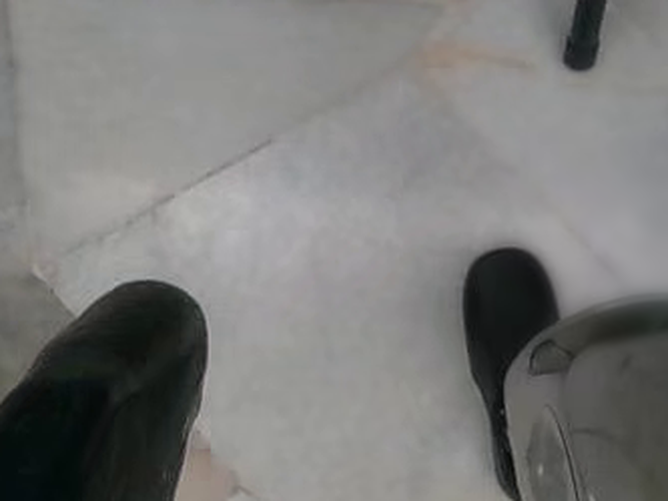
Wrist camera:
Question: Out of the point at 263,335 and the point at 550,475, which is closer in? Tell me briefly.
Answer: Looks like the point at 550,475.

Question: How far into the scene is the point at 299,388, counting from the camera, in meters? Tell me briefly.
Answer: Close to 0.612 meters.

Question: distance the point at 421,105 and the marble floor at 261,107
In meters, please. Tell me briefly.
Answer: It comes to 0.119 meters.

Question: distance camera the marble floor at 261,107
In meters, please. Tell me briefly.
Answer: About 0.616 meters.

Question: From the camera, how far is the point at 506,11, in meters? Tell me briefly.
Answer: That's 0.592 meters.

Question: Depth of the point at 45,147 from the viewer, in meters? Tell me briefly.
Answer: Around 0.636 meters.

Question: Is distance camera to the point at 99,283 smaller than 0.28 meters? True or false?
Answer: False.

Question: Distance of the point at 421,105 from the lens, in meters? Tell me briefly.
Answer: The point at 421,105 sits about 0.601 meters away.

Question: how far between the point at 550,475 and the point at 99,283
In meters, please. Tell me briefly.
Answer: Approximately 0.399 meters.

